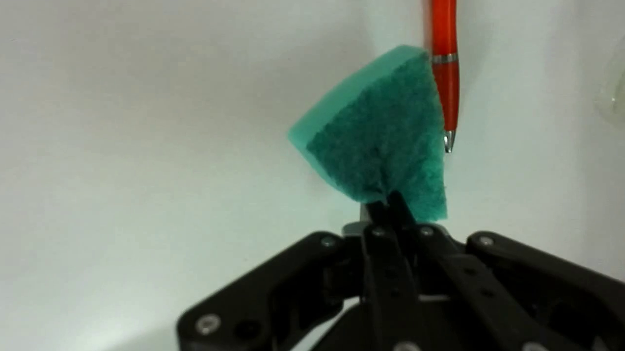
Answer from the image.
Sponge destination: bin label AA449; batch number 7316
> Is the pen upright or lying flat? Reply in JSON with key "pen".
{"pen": "lying flat"}
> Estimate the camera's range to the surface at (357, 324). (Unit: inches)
3.4
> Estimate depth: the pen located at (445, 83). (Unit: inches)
7.4
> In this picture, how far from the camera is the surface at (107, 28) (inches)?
5.9
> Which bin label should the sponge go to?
AA449
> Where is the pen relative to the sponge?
Right next to it
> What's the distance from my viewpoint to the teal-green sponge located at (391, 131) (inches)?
5.7
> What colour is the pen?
The pen is red with silver parts.
